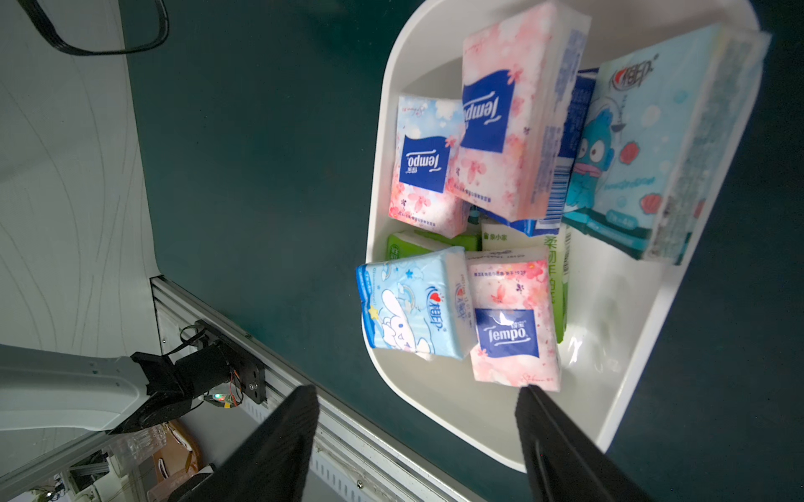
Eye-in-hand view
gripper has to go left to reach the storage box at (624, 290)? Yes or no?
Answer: No
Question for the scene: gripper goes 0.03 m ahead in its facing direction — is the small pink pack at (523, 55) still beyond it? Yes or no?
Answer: Yes
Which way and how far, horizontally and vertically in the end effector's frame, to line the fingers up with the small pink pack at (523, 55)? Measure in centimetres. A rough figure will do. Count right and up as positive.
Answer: [4, 10]
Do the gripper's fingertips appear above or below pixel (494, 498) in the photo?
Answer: Above
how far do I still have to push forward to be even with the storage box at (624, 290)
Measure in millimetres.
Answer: 75
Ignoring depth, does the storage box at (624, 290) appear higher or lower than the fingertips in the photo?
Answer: Higher
